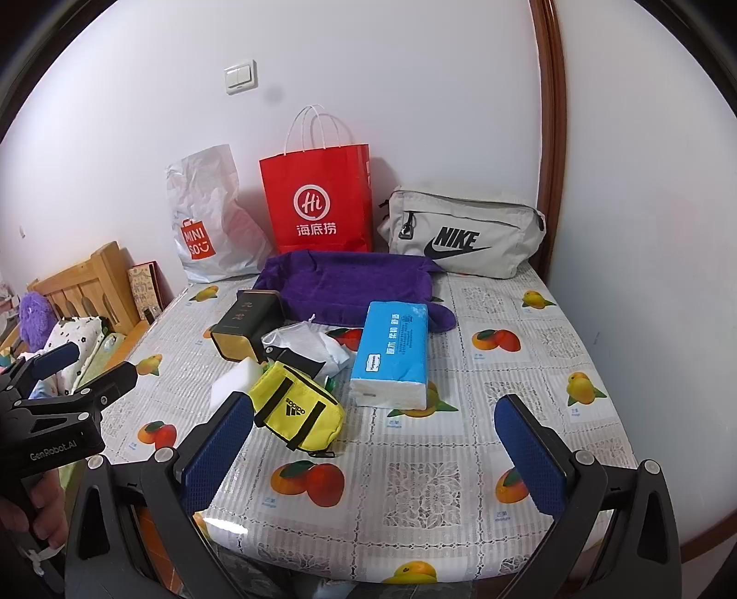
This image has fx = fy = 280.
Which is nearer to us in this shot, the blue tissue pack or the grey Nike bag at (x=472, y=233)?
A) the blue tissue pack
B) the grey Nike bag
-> A
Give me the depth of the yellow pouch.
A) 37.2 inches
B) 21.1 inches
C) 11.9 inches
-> C
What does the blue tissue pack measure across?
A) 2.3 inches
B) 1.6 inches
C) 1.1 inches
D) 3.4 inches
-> D
